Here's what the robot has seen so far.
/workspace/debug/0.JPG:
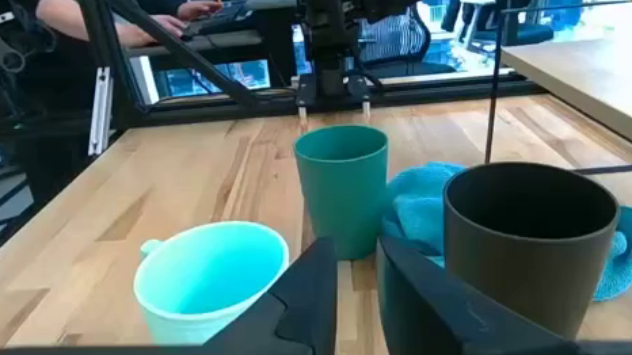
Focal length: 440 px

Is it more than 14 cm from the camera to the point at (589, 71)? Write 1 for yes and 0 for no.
1

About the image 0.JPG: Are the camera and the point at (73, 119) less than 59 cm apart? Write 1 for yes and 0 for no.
0

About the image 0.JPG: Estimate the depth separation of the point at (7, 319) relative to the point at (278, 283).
27.8 cm.

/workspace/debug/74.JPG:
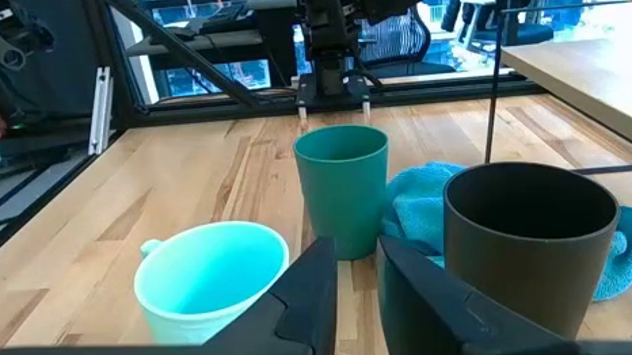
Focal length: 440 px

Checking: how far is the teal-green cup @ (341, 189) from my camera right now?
34.1 cm.

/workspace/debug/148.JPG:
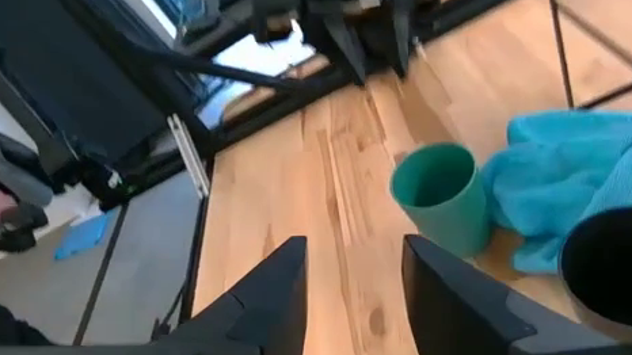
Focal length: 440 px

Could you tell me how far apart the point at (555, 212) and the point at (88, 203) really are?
338.8 cm.

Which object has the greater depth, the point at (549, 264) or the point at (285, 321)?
The point at (549, 264).

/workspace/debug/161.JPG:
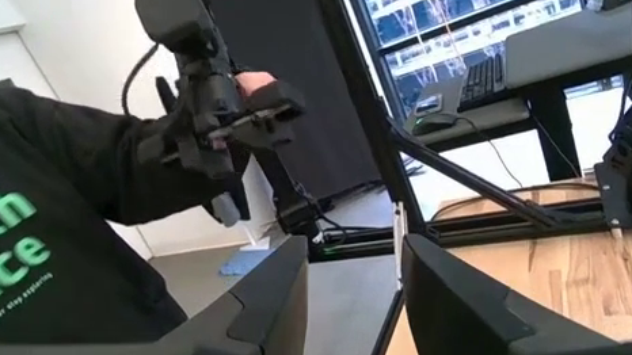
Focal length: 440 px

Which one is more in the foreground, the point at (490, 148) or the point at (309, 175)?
The point at (490, 148).

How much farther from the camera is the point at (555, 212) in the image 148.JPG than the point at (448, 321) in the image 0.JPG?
30.9 cm.

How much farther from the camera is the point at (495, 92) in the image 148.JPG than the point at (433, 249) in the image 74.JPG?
21.5 cm.

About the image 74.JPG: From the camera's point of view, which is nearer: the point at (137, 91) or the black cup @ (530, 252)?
The black cup @ (530, 252).

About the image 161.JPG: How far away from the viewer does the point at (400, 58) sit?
398.1 cm.

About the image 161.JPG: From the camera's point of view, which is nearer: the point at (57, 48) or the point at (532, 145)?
The point at (532, 145).

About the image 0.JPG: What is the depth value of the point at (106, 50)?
70.5 cm.

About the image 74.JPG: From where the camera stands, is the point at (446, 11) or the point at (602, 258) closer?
The point at (602, 258).

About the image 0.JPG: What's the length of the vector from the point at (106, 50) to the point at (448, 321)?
77.0 cm.

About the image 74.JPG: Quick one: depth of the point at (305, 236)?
42.1 cm.

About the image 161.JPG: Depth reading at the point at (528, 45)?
133.2 cm.

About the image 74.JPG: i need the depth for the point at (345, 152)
39.3 cm.

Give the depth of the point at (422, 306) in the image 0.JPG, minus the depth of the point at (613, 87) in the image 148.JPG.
-40.6 cm.

